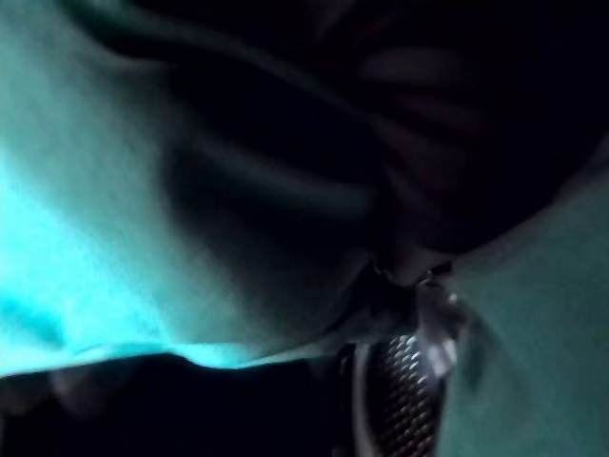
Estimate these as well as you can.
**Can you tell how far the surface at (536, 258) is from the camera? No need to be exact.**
It's about 5 centimeters away.

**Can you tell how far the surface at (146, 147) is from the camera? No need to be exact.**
It's about 4 centimeters away.

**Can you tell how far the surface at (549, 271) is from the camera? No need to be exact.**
It's about 5 centimeters away.

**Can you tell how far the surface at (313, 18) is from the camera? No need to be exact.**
It's about 5 centimeters away.

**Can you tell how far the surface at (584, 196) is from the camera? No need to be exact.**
It's about 5 centimeters away.

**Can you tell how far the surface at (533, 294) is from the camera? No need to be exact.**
It's about 5 centimeters away.

